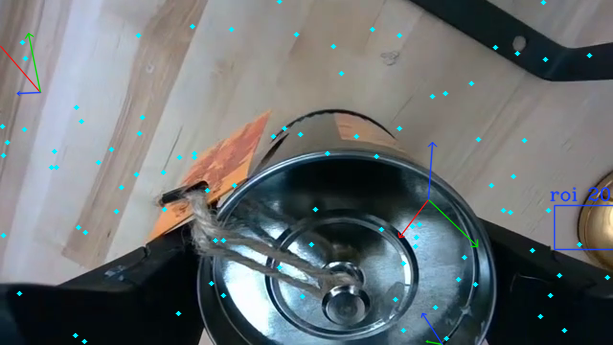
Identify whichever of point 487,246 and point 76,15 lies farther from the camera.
point 76,15

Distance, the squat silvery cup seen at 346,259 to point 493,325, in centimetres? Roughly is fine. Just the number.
5

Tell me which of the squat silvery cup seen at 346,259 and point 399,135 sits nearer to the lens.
squat silvery cup seen at 346,259

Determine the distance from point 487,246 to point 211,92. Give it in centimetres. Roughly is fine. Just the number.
13

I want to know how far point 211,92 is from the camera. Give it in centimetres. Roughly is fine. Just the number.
15

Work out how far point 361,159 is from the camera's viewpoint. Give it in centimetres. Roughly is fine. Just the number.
7

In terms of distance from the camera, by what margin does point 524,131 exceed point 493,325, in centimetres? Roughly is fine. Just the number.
7

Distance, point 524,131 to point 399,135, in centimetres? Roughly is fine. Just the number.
6

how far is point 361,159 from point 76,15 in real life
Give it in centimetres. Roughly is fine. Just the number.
16

